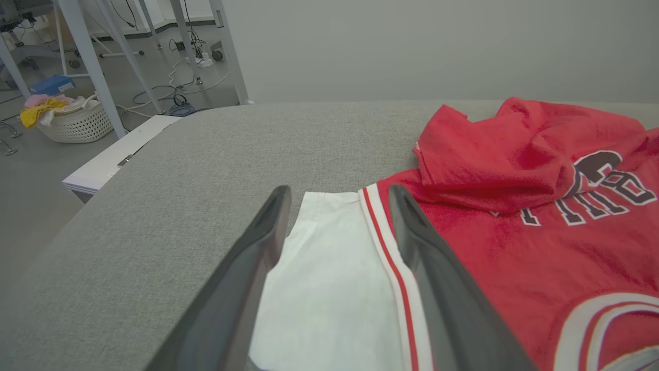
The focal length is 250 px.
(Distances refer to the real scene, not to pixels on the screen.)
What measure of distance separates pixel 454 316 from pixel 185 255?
0.207 meters

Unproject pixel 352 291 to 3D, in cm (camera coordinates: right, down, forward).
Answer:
(1.7, 7.9, 17.1)

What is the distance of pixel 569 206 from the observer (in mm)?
201

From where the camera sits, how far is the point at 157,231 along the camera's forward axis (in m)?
0.223

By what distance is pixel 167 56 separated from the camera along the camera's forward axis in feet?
6.163

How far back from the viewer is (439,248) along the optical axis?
0.238ft

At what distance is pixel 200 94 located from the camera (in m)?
1.336

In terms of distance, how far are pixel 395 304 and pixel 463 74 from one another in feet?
1.891

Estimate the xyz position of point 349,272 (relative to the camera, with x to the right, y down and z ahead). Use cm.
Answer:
(1.6, 6.9, 18.0)

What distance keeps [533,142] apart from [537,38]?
0.443 metres

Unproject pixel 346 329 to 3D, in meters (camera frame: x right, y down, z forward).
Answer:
(0.012, 0.096, 0.156)

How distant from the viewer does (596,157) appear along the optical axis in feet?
0.758

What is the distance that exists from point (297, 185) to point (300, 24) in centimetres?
43.9

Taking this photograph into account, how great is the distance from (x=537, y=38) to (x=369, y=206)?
577 millimetres

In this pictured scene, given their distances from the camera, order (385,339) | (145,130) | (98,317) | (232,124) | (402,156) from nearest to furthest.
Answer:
(385,339), (98,317), (402,156), (232,124), (145,130)

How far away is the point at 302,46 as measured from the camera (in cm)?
56.3

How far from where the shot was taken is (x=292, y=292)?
174 millimetres

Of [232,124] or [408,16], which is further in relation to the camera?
[408,16]

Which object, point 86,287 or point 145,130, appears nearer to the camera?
point 86,287

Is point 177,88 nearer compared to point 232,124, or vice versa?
point 232,124

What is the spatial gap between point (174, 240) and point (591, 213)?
0.343 m

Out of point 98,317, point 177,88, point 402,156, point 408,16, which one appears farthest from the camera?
point 177,88

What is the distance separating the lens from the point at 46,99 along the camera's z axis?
0.959m
